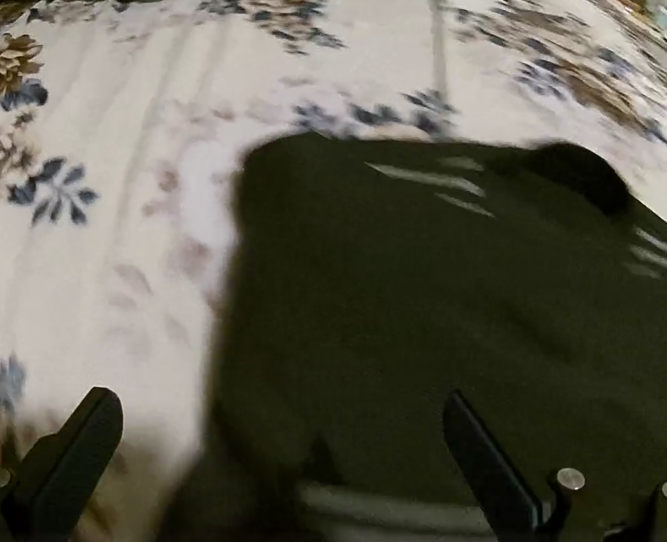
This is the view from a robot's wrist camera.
* **the floral bedspread at <20, 232> distance from lens:** 22.5 centimetres
* **measured depth of the point at <599, 274>:** 25.2 centimetres
* **depth order the point at <230, 529> vs the point at <462, 205> - farther:** The point at <462, 205>
